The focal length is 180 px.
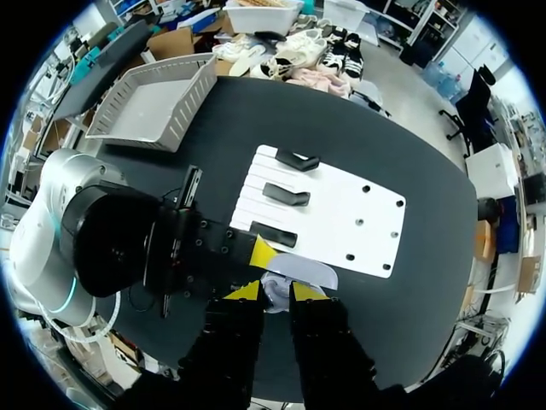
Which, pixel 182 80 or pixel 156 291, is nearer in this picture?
pixel 156 291

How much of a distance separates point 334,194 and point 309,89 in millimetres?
250

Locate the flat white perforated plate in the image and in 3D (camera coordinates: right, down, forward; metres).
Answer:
(358, 213), at (0.139, -0.001, 0.284)

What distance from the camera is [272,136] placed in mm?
308

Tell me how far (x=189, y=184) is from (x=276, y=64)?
0.677 m

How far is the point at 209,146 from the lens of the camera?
12.00 inches

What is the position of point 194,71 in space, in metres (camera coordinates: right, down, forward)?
(-0.201, -0.351, 0.302)

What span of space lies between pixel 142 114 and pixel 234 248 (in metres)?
0.476

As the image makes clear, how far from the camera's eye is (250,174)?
0.290 m

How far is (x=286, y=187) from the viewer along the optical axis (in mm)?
288

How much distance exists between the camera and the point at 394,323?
26.7 cm

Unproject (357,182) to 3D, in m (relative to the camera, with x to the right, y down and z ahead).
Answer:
(0.142, -0.056, 0.290)

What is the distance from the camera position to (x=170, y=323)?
262mm

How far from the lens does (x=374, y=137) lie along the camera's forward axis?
0.312m

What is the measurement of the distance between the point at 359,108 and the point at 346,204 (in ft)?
0.764

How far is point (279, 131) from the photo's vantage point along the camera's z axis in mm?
310

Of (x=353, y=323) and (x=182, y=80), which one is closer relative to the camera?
(x=353, y=323)

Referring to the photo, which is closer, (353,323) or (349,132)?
(353,323)
